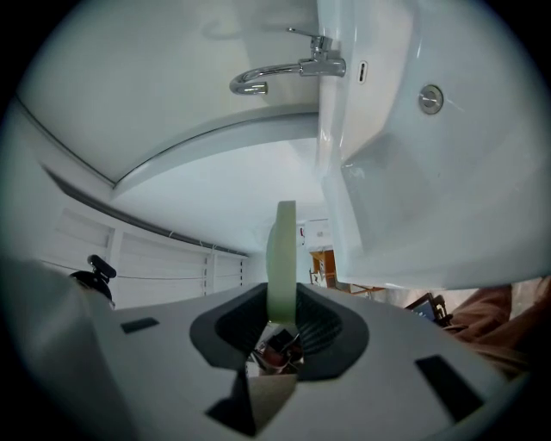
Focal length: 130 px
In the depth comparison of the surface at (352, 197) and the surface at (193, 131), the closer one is the surface at (352, 197).
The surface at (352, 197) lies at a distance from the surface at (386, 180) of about 11.7 cm.
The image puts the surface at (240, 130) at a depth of 52.6 cm.
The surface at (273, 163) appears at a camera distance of 57.3 cm.
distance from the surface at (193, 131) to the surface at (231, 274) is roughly 388.0 cm
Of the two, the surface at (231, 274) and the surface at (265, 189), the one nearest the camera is the surface at (265, 189).
